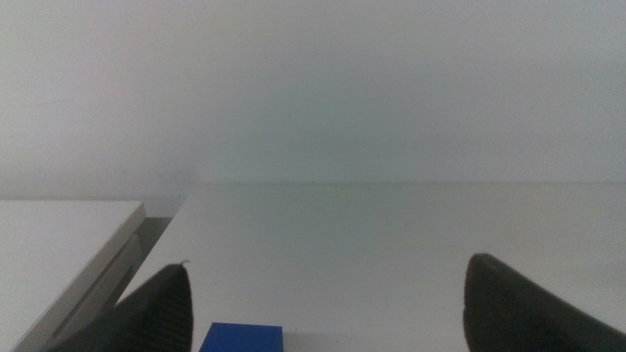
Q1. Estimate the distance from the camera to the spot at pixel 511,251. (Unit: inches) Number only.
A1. 19

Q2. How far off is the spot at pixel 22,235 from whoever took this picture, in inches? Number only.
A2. 21

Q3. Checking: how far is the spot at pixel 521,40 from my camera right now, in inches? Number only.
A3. 22

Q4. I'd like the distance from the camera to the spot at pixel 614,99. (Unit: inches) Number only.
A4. 23

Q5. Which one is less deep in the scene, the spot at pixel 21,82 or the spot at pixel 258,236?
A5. spot at pixel 258,236

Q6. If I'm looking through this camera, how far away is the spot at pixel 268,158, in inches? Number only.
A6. 26

